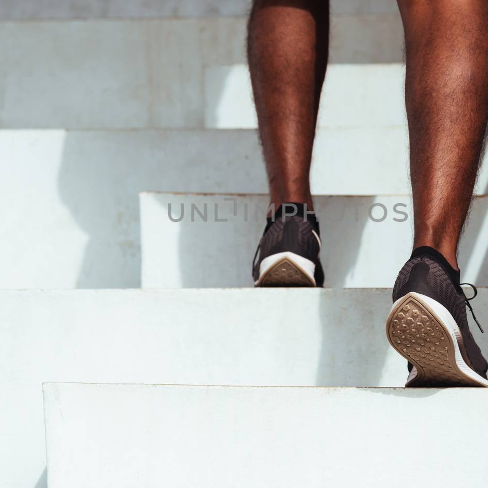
### The concrete step located at column 377, row 239 is how far from the camera? Give it in metres.
2.06

### The black running shoe located at column 434, row 325 is how far from the camera? Give it in metres.
1.56

### The shoe showing outsole located at column 430, row 344 is how far from the camera? Give it in metres.
1.58

